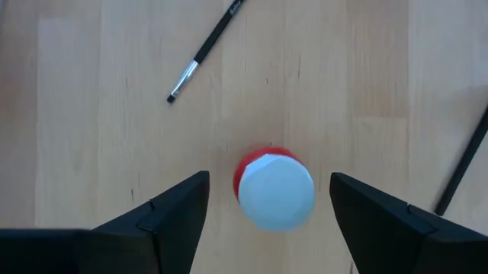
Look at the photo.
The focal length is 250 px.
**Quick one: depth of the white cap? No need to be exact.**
around 0.09 meters

